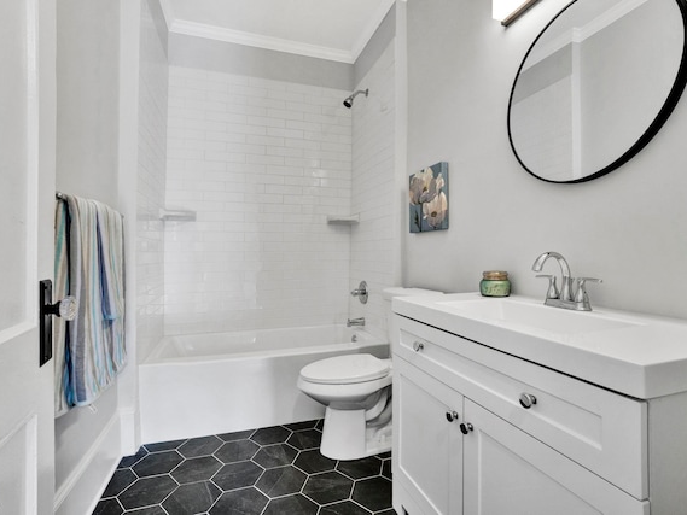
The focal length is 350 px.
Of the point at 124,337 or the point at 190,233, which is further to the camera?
the point at 190,233

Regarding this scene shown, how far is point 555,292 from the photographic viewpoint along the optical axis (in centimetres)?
123

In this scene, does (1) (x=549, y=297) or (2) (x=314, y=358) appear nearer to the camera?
(1) (x=549, y=297)

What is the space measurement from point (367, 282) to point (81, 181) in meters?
1.94

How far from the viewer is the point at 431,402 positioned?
120 centimetres

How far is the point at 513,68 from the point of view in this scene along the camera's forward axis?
150 centimetres

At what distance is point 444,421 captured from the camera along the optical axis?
112 centimetres

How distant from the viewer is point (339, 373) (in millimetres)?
1816

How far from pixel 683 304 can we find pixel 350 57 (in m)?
3.08

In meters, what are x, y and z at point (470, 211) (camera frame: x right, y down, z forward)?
(0.64, -0.23, 1.78)

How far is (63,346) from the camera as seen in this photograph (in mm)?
1246

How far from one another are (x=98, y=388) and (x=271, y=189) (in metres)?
2.02

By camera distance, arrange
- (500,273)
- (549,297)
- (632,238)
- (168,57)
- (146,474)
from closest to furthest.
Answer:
(632,238) < (549,297) < (500,273) < (146,474) < (168,57)

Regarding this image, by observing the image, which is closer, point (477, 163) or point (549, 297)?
point (549, 297)

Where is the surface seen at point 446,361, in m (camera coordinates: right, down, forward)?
(0.33, 0.33, 1.13)

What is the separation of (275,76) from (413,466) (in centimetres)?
303

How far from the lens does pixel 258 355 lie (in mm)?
2261

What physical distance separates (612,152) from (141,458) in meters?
2.52

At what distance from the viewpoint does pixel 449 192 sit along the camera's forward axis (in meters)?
1.93

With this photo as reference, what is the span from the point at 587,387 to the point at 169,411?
7.10 feet

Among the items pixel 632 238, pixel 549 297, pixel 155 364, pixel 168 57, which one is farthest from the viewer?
pixel 168 57

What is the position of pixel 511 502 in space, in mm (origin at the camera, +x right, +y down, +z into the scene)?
(414, 603, 861)

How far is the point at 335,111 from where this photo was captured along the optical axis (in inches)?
127
